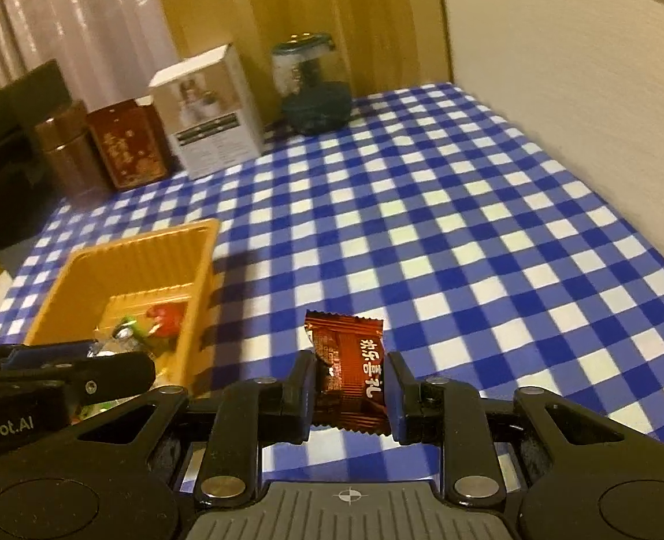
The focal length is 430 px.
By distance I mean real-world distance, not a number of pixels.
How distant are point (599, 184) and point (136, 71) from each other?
1.61 metres

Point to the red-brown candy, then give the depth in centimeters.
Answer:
(351, 373), 13.7 centimeters

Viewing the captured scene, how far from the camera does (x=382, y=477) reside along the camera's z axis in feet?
0.88

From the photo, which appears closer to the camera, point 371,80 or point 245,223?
point 245,223

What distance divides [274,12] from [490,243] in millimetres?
558

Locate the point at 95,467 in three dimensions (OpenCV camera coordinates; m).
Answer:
(-0.039, 0.032, 0.057)

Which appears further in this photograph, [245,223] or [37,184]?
[37,184]

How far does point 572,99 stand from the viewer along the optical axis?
0.42 metres

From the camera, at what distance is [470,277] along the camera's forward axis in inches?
15.37

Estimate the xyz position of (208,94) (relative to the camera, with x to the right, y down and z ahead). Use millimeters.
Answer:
(-193, -269, 610)

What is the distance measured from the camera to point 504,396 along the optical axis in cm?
29.0

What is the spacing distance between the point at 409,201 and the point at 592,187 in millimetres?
229

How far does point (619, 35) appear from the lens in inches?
11.88

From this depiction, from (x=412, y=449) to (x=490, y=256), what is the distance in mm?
212

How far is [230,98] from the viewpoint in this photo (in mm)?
621

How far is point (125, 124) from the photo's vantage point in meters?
0.65

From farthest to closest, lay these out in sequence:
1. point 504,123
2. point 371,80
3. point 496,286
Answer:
point 371,80 → point 504,123 → point 496,286

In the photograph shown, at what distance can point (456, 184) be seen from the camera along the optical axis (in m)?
0.51
